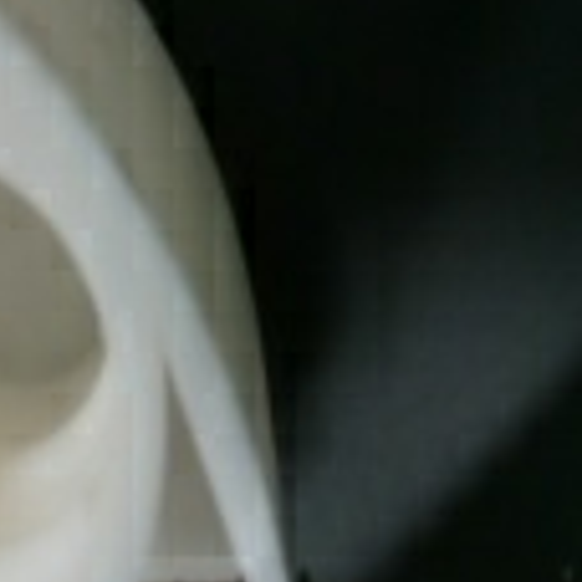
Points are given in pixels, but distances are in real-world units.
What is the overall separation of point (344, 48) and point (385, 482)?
0.104 ft

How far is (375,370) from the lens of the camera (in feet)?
0.322

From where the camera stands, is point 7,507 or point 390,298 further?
point 390,298

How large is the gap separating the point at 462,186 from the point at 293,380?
2.3cm

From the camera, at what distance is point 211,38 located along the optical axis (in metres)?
0.087

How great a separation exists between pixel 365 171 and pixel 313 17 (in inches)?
0.46

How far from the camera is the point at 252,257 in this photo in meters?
0.093

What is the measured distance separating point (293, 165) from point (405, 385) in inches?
0.84

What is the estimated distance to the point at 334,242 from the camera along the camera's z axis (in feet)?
0.308

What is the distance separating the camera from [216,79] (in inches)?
3.45

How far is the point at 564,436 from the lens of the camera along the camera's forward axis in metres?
0.103

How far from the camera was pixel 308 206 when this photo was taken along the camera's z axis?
0.092m

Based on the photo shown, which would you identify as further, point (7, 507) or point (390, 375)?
point (390, 375)

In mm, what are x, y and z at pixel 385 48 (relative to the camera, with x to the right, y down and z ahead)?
(10, -15, 89)

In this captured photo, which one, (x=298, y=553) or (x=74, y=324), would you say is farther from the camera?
(x=298, y=553)

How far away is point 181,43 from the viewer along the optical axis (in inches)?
3.39

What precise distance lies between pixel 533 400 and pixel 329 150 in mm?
32

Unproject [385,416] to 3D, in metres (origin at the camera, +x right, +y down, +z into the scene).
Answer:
(0.011, 0.009, 0.100)

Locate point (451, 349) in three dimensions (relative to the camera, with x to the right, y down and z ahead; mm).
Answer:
(19, 4, 99)

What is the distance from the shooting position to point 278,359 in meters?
0.097

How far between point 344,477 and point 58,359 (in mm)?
38
